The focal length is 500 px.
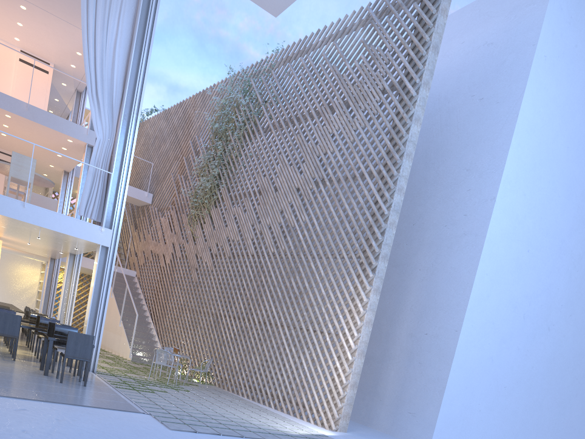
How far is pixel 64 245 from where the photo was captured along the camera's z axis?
592cm

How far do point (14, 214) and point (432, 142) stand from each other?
430 centimetres

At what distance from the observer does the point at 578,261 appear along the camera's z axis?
232 inches

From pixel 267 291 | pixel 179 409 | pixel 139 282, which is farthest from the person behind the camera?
pixel 139 282

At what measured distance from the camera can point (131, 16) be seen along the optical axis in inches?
223

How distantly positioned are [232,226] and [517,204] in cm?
341

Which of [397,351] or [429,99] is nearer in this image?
[397,351]

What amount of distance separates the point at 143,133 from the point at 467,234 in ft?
23.3

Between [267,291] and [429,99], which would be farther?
[429,99]

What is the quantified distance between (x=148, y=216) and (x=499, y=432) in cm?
680

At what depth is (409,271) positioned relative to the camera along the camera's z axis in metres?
5.75

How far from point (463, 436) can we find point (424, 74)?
3.40m

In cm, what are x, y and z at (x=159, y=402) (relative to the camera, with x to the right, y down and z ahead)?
(-108, 139, 382)

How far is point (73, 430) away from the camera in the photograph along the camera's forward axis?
7.91ft

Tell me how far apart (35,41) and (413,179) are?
5143 mm

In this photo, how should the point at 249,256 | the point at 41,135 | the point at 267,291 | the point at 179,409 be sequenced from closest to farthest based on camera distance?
the point at 179,409
the point at 267,291
the point at 249,256
the point at 41,135

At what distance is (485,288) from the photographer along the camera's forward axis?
5046 millimetres

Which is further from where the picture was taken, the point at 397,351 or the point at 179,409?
the point at 397,351

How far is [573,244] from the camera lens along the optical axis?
5840 millimetres

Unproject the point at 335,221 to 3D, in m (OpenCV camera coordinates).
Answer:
(0.44, 0.03, 5.44)

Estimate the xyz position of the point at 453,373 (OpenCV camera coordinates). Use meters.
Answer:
(1.60, 1.43, 4.77)

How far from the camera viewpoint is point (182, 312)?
24.2 ft

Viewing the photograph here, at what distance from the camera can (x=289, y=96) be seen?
22.0 ft
